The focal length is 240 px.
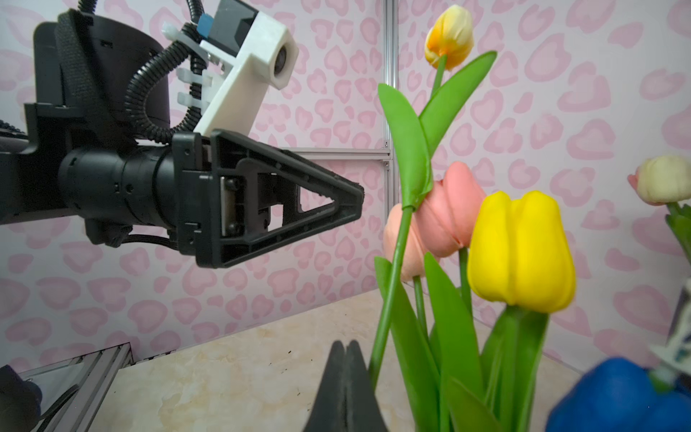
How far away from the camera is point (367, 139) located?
2.527 ft

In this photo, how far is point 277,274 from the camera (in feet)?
2.231

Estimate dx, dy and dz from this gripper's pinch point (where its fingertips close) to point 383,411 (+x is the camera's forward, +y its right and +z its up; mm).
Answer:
(260, 59, -215)

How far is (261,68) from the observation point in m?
0.153

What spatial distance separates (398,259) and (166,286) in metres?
0.644

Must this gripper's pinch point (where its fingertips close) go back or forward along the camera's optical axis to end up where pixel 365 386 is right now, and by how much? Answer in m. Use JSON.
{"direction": "back", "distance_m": 0.024}

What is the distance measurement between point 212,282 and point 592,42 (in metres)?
0.864

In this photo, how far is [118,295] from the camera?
20.45 inches

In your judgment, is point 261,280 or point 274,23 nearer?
point 274,23

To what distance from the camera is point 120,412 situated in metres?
0.372

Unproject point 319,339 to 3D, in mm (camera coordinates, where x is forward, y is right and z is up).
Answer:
(522, -52, -246)

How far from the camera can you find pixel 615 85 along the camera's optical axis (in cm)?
37.0

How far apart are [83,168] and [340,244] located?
0.636 metres

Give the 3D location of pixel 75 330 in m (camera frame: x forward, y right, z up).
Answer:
(0.493, -0.548, -0.216)

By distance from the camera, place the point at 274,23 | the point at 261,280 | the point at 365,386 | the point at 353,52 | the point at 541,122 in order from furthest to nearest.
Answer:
the point at 353,52 → the point at 261,280 → the point at 541,122 → the point at 274,23 → the point at 365,386

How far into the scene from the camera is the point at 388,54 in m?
0.748

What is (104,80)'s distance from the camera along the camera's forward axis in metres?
0.152

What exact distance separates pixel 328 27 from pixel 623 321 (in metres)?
0.862

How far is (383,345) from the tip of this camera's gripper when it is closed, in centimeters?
1.8

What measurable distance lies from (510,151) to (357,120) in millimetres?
418

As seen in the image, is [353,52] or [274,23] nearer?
[274,23]

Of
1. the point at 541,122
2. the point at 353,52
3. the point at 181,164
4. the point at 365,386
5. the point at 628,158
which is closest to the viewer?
the point at 365,386

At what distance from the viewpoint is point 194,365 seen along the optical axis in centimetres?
46.2

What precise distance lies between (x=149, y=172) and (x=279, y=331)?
0.485 metres

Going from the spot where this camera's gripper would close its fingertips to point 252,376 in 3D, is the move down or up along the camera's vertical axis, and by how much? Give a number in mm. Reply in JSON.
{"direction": "down", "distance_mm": 213}

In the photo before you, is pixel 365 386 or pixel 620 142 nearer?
pixel 365 386

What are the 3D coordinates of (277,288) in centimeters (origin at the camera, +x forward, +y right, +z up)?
(68.5, -18.6, -18.9)
